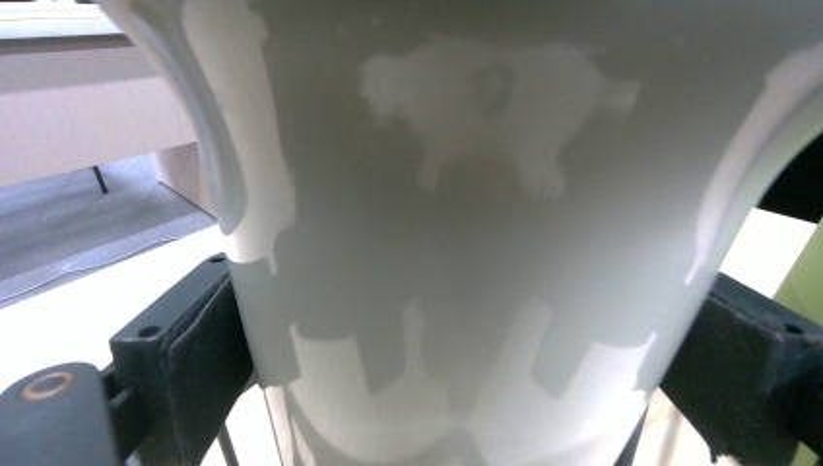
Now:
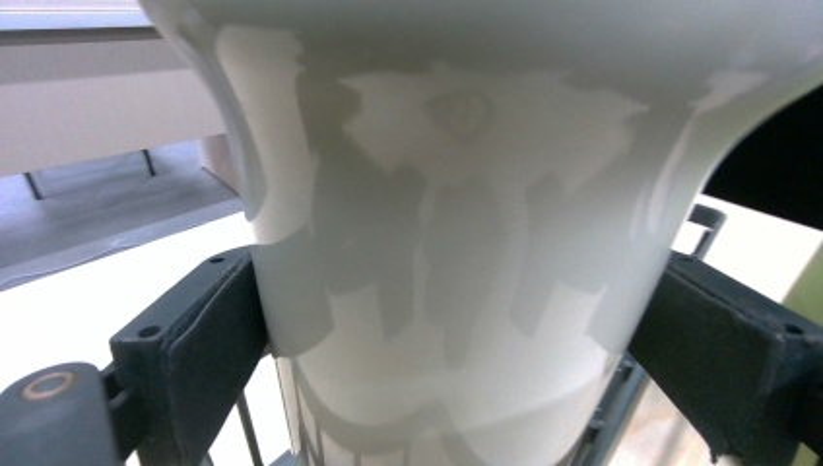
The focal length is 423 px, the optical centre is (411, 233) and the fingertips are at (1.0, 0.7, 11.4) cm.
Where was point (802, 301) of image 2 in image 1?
[798, 295]
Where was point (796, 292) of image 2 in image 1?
[790, 285]
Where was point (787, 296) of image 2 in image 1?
[780, 290]
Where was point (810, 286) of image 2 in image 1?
[807, 279]
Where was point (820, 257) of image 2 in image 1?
[815, 249]
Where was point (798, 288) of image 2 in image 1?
[792, 281]
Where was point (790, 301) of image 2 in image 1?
[786, 297]
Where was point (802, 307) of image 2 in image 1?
[801, 305]
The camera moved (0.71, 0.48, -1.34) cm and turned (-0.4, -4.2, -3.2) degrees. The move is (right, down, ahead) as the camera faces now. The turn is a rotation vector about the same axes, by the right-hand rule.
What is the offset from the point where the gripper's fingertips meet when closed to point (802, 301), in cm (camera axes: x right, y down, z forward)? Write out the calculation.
Match in image 1: (798, 295)
Lens distortion: small
Without the rotation = (798, 295) rotated by (0.4, 4.2, 3.2) degrees = (854, 320)
Shift in x = 854 - 802 = 52 px
Pixels from centre = 854 - 411 = 443 px
Depth = (focal length * move right - pixels from centre * move ahead) / shift = (423 * 0.71 - 443 * (-1.34)) / 52 = (300.33 - (-593.62)) / 52 = 893.95 / 52 = 17.2 cm
Right of the camera: about 16.1 cm
Down from the camera: about 2.8 cm
Offset = (right, down, depth) - fingertips = (16.1, 2.8, 17.2) - (1.0, 0.7, 11.4) = (15.1, 2.1, 5.8) cm
If I closed now, would that point be between the fingertips? no
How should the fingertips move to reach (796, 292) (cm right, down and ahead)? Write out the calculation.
Match in image 1: (790, 285)
Lens distortion: small
Without the rotation = (790, 285) rotated by (0.4, 4.2, 3.2) degrees = (846, 309)
Shift in x = 846 - 796 = 50 px
Pixels from centre = 846 - 411 = 435 px
Depth = (focal length * move right - pixels from centre * move ahead) / shift = (423 * 0.71 - 435 * (-1.34)) / 50 = (300.33 - (-582.9)) / 50 = 883.23 / 50 = 17.7 cm
Right of the camera: about 16.3 cm
Down from the camera: about 2.5 cm
Offset = (right, down, depth) - fingertips = (16.3, 2.5, 17.7) - (1.0, 0.7, 11.4) = (15.3, 1.8, 6.3) cm
If I closed now, would that point be between the fingertips? no
